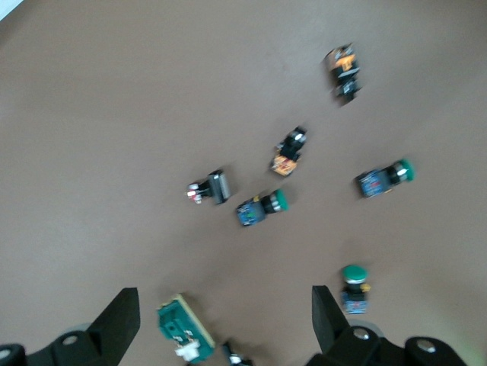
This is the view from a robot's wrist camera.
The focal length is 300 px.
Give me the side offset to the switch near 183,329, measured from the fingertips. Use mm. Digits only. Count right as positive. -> -92
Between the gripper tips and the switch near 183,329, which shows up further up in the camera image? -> the gripper tips
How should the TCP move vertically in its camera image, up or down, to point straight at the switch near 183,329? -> down
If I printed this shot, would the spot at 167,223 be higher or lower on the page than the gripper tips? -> higher
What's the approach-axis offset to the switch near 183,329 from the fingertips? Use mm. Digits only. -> 308
